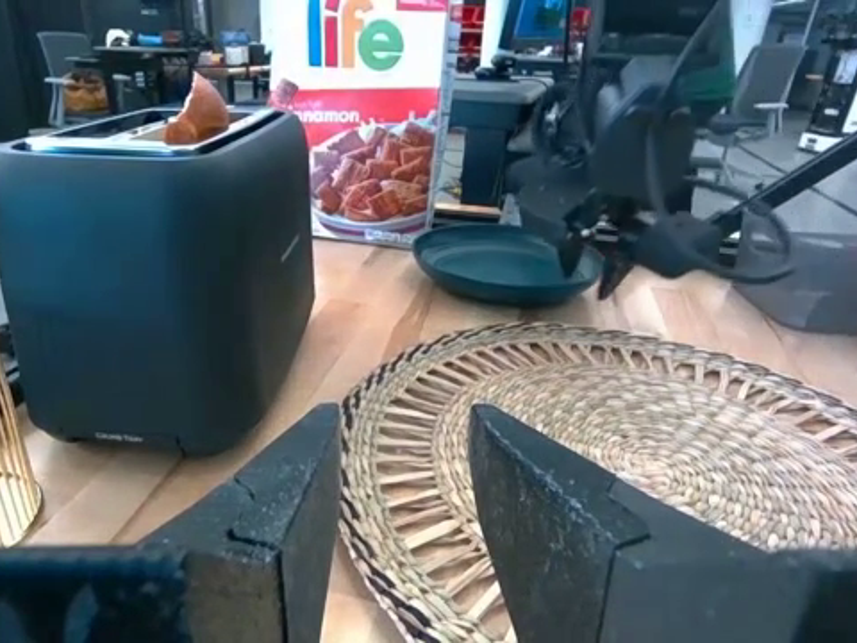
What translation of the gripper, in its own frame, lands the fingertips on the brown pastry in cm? left: 9.8cm, up: 6.0cm and forward: 24.8cm
